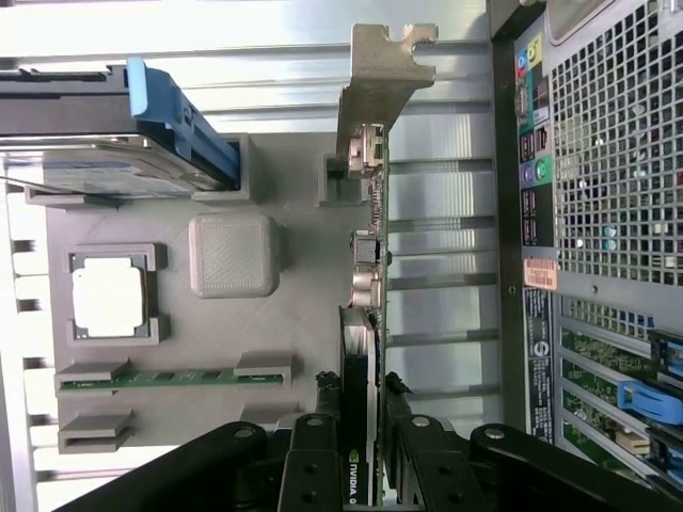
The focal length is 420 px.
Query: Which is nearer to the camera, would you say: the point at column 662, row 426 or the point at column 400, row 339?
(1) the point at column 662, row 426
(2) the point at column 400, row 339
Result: (1) the point at column 662, row 426
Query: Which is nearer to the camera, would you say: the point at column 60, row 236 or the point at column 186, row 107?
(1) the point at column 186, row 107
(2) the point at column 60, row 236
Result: (1) the point at column 186, row 107
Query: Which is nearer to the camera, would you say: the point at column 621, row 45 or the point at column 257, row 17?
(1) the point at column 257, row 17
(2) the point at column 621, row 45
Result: (2) the point at column 621, row 45
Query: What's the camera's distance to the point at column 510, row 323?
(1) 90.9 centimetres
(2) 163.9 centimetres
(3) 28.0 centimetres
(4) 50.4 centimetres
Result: (3) 28.0 centimetres
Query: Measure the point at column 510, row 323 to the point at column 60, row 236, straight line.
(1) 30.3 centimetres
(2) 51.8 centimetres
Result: (1) 30.3 centimetres
